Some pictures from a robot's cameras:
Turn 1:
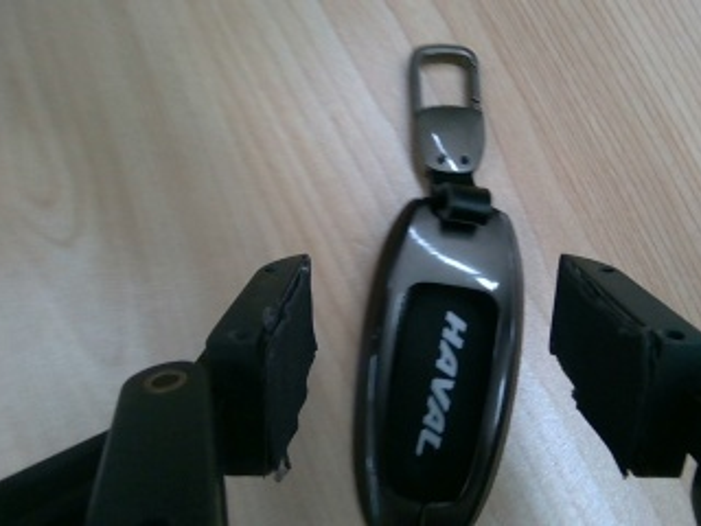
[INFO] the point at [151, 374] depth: 7.0 cm
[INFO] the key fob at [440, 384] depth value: 11.9 cm
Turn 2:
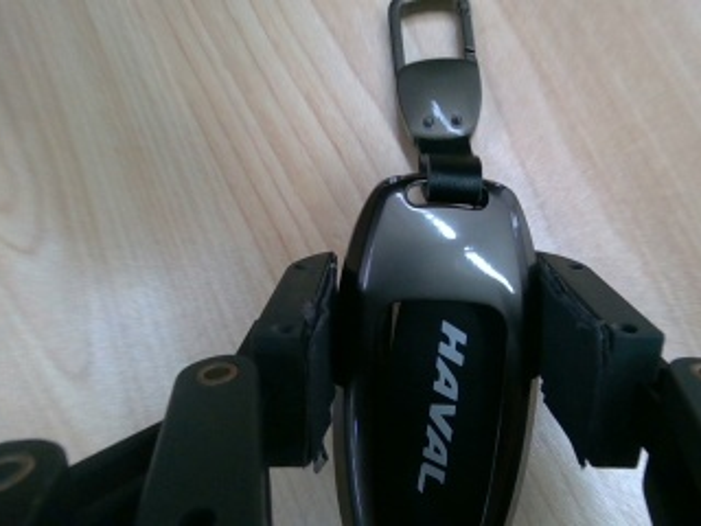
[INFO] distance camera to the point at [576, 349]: 7.2 cm
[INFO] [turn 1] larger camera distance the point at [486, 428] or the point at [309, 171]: the point at [309, 171]
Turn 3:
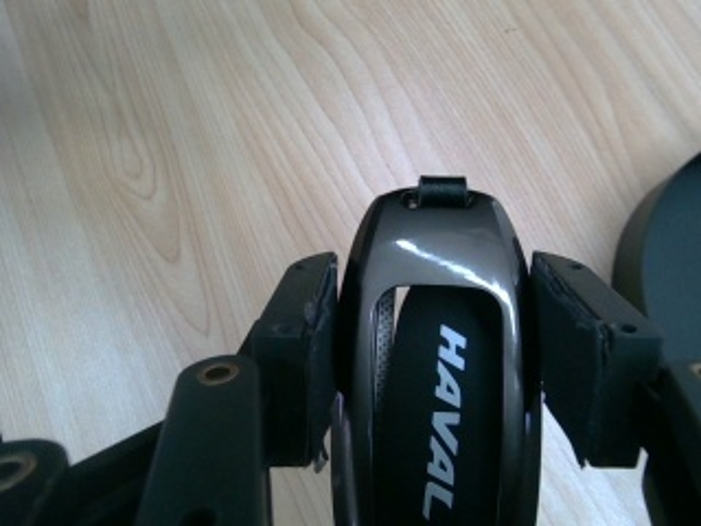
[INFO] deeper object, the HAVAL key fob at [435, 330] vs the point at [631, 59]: the point at [631, 59]
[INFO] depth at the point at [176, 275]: 23.8 cm
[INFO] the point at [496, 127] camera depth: 23.9 cm
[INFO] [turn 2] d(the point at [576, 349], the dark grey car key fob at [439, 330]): 2.3 cm
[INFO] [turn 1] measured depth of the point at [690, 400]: 6.5 cm
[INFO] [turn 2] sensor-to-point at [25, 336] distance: 13.3 cm
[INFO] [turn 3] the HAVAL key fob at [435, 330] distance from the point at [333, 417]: 2.5 cm
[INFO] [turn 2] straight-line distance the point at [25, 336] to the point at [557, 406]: 13.3 cm
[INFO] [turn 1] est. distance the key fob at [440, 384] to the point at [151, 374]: 7.2 cm
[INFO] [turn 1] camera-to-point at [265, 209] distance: 14.3 cm
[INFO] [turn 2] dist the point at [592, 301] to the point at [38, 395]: 13.6 cm
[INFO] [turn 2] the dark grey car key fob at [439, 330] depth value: 8.3 cm
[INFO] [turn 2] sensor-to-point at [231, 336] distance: 12.6 cm
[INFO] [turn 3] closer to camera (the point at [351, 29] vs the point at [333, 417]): the point at [333, 417]
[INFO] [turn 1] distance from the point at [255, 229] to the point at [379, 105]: 5.3 cm
